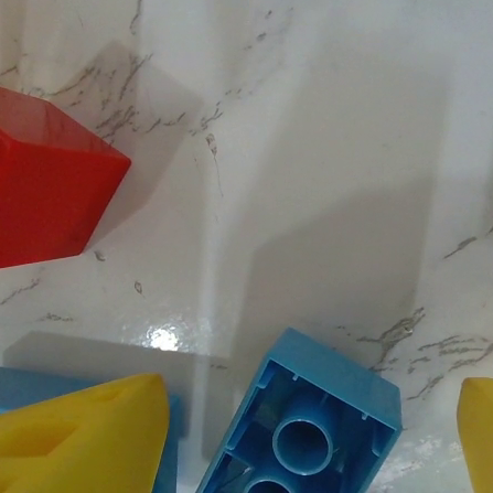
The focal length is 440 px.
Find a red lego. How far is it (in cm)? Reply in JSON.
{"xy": [25, 189], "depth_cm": 8.8}
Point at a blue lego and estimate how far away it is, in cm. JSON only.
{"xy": [306, 420], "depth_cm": 8.8}
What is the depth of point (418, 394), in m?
0.108
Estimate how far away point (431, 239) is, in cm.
10.5
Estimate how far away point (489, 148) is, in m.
0.102
